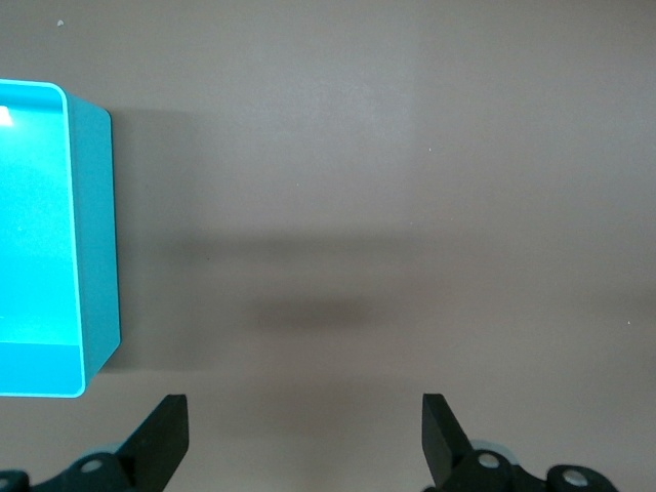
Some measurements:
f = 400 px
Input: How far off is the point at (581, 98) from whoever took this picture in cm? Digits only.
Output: 47.5
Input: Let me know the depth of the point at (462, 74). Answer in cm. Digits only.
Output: 46.3
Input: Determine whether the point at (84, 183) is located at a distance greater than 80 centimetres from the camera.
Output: no
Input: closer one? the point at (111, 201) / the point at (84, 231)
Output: point at (84, 231)
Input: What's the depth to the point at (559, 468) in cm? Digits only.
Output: 9.7
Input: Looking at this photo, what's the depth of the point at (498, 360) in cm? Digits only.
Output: 55.0
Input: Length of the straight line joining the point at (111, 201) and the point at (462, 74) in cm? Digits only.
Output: 44.2
